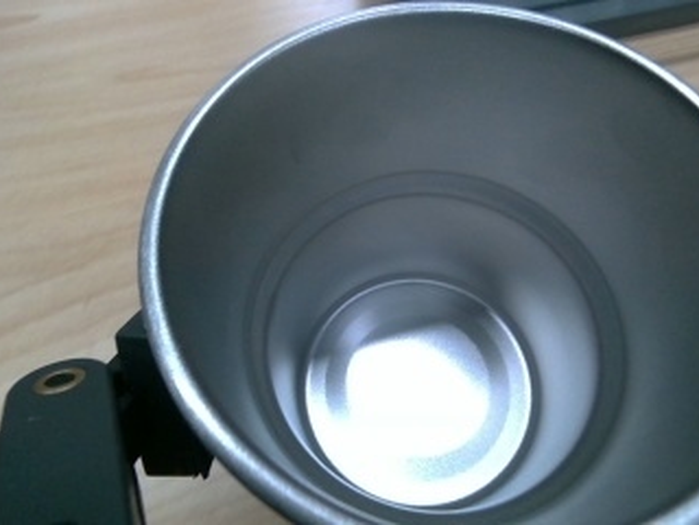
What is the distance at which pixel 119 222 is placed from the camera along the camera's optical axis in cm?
18.3

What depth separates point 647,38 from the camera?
21.7cm

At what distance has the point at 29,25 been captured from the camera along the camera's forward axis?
0.238 meters

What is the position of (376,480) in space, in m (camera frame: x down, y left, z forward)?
(0.047, -0.006, 0.103)

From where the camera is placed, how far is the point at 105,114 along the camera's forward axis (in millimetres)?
208

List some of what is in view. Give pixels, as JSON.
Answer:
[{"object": "steel cup", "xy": [470, 272]}]

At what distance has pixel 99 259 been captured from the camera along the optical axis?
17.6cm

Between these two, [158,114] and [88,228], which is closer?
[88,228]

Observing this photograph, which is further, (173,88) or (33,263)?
(173,88)

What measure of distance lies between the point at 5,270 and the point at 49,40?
12.2 centimetres

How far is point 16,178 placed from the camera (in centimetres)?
19.4

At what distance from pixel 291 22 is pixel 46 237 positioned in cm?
14.4

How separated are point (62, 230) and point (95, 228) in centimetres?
1.2

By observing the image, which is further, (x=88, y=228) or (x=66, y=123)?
(x=66, y=123)

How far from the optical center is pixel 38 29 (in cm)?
23.6

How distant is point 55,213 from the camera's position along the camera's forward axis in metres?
0.186

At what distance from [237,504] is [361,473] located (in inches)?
2.07

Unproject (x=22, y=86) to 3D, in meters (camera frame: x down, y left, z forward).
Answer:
(-0.077, 0.142, 0.218)
